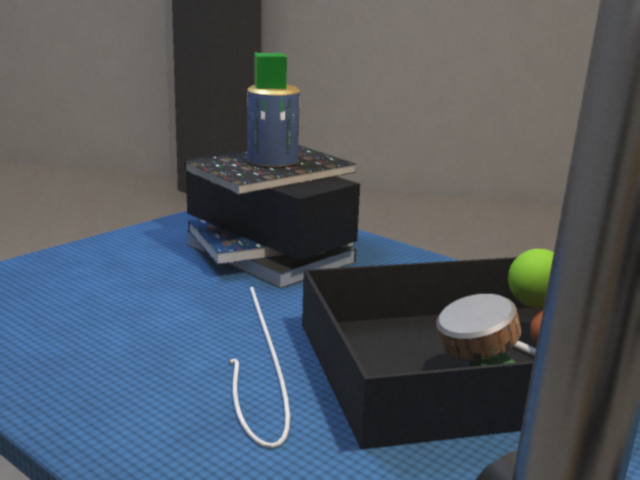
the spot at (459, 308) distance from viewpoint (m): 0.84
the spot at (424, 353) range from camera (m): 0.89
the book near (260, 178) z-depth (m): 1.05
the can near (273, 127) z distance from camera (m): 1.08
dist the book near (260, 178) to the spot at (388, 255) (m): 0.26
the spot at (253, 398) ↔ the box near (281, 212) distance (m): 0.33
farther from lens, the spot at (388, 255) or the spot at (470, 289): spot at (388, 255)
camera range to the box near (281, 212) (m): 1.05
